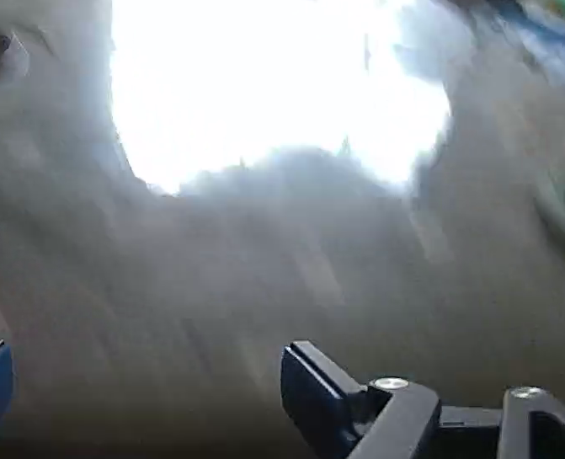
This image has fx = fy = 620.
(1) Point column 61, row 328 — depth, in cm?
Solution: 23.7 cm.
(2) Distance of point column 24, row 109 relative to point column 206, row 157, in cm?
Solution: 13.2 cm.
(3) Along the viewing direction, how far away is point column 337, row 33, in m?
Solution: 0.589 m.
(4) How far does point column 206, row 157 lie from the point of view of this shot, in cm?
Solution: 36.2 cm.
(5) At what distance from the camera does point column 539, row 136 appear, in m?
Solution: 0.456 m.
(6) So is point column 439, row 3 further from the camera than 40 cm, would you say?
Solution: Yep.
